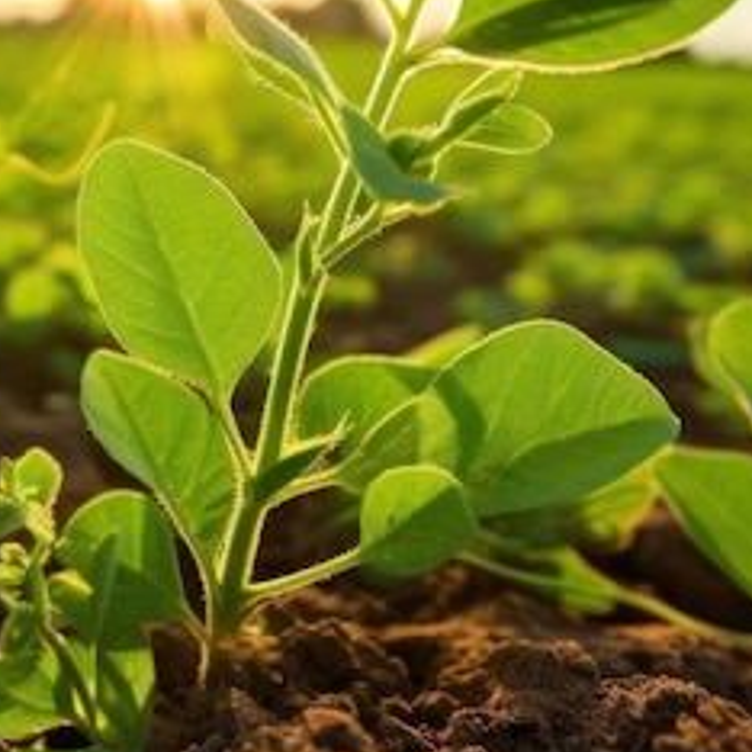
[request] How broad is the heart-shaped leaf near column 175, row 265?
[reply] approximately 27 mm
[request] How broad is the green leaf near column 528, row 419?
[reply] approximately 29 mm
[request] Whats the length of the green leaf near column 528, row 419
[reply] approximately 48 mm
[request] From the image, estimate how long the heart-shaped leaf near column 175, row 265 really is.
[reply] approximately 41 mm
